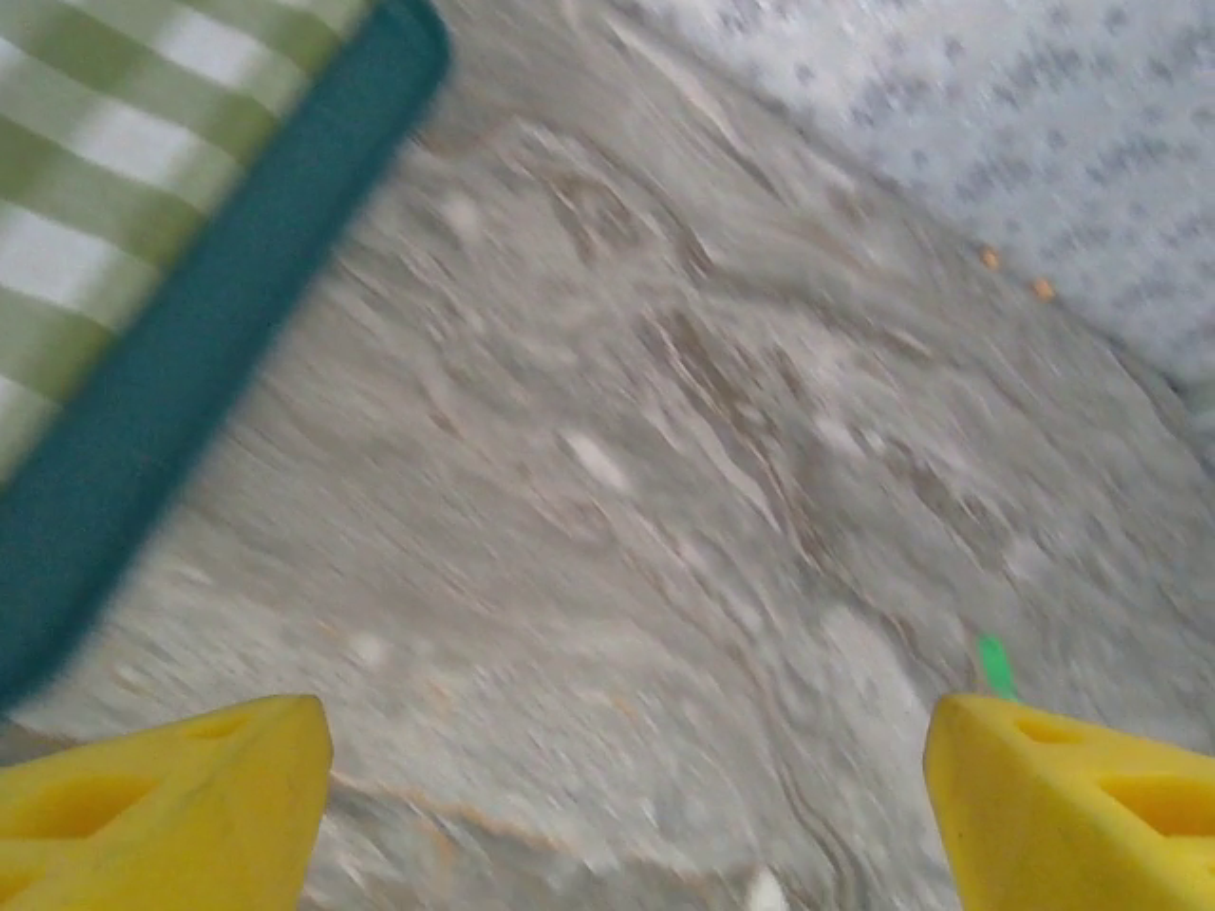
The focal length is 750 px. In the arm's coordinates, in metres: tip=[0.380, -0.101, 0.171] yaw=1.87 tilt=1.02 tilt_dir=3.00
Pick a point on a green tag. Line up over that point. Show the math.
Green tag: pixel (993, 659)
Where the gripper would land: (317, 767)
Gap right in the image ≈ 0.351 m
Gap up in the image ≈ 0.063 m
Image right, in the arm's axes = (cos(yaw), sin(yaw)) = (cos(1.87), sin(1.87)) = (-0.295, 0.956)
Image up, in the arm's axes = (-sin(yaw), cos(yaw)) = (-0.956, -0.295)
Move = gap right · image right + gap up · image up = 0.351 · (-0.295, 0.956) + 0.063 · (-0.956, -0.295) = (-0.164, 0.317) m
Target = tip + move = (0.380, -0.101) + (-0.164, 0.317) = (0.216, 0.216) m
Distance to move = √((-0.164)² + 0.317²) = 0.357 m
Already lined up (within 0.02 m)? 0.357 ≥ 0.02, so no
